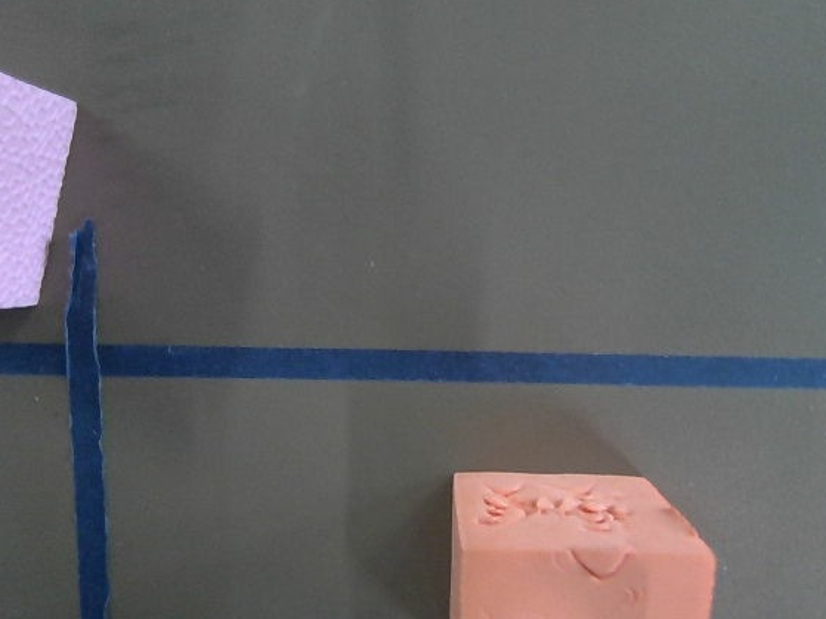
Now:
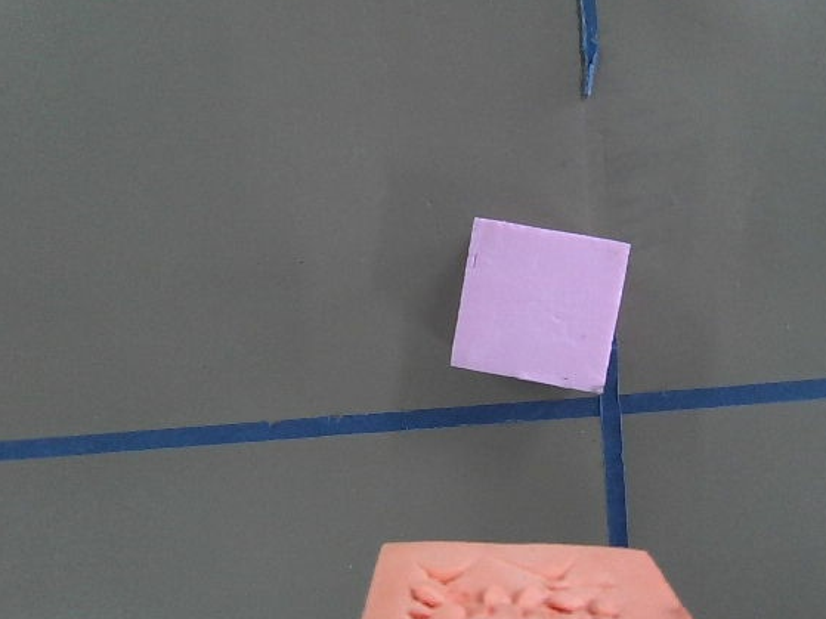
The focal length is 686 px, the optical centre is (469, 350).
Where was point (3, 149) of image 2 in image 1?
out of view
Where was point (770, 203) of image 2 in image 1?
[347, 60]
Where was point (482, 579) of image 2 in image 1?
moved
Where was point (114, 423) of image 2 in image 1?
out of view
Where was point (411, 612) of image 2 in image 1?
moved
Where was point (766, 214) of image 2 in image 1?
[339, 79]
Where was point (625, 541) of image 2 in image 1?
[105, 572]
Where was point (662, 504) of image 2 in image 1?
[164, 520]
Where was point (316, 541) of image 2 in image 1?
out of view
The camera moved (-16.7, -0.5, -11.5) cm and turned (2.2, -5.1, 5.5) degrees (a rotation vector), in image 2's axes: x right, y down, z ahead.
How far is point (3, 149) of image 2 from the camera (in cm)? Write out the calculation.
Match in image 1: out of view, so can't triangulate
Estimated depth ≈ 32.9 cm
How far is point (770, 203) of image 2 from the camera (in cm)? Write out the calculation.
Match in image 1: (347, 60)
Lens distortion: small
With the camera's turn undone = (347, 60) rotated by (-2.2, 5.1, -5.5) degrees = (385, 104)
Parallax in x = 385 - 770 = -385 px
Pixels from centre = 385 - 469 = -84 px
Depth = (focal length * move right - pixels from centre * move ahead) / parallax = (686 * (-16.7) - (-84) * (-11.5)) / (-385) = (-11456.2 - 966) / (-385) = -12422.2 / (-385) = 32.3 cm
